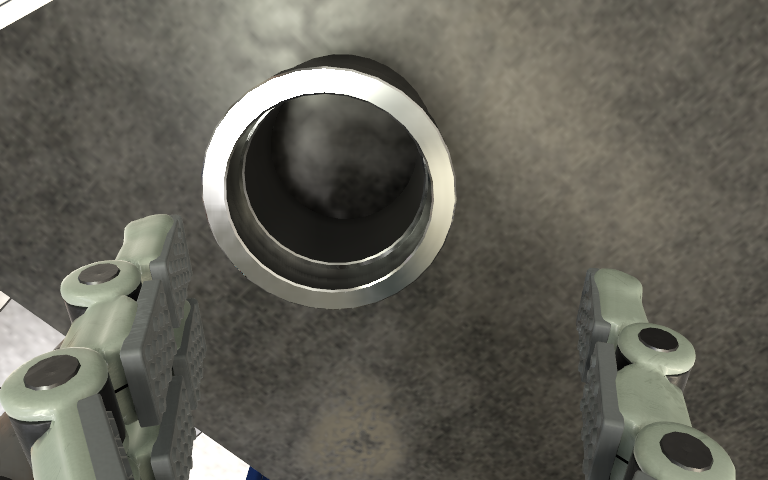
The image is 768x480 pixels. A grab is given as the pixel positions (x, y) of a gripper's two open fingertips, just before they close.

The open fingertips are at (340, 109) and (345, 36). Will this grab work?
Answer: Yes

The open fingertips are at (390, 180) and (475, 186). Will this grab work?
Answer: Yes

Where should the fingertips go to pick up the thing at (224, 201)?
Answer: [[392, 195], [464, 217]]

